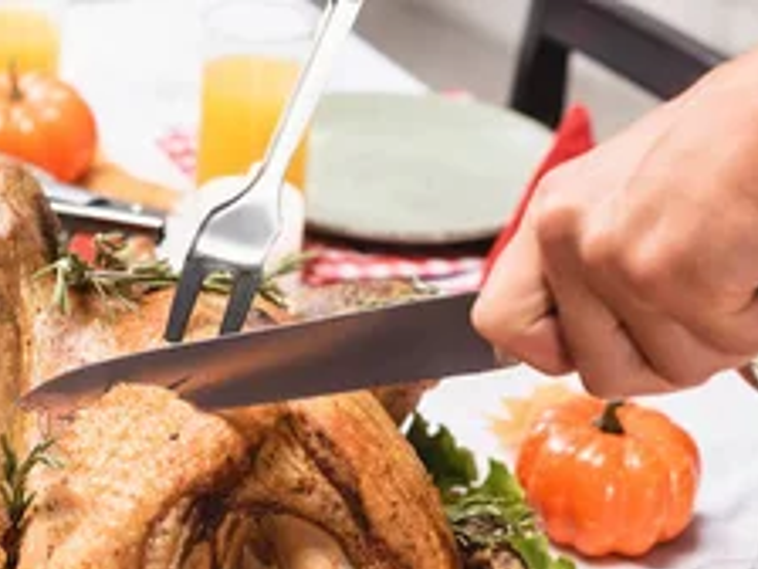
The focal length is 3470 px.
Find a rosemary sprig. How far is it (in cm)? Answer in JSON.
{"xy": [143, 276], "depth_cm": 154.7}
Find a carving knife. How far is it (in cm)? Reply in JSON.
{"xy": [353, 350], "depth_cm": 141.5}
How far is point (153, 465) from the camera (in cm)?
143.3
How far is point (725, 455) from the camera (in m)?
1.839
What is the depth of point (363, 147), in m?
2.211
